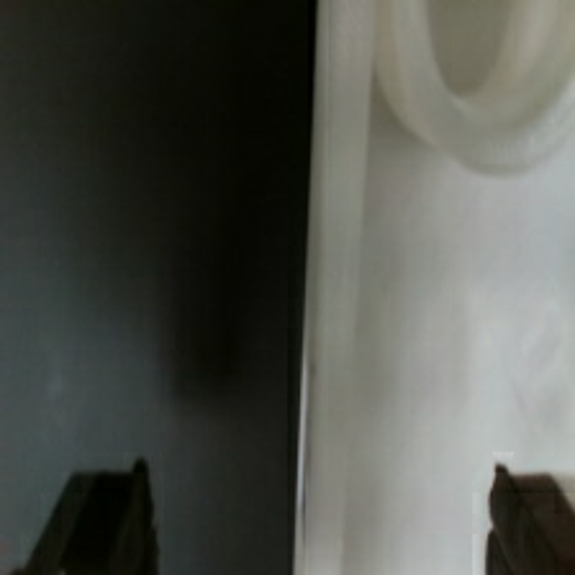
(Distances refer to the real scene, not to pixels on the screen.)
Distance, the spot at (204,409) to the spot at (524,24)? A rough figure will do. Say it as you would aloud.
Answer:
three inches
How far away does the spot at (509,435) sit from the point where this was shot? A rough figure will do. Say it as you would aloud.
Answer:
four inches
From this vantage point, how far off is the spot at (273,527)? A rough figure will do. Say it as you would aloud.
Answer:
four inches
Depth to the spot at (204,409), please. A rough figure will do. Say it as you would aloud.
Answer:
four inches
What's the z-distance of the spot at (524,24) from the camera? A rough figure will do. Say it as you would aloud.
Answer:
three inches
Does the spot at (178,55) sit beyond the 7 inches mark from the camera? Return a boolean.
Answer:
false
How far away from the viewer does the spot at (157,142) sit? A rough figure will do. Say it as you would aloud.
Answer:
four inches
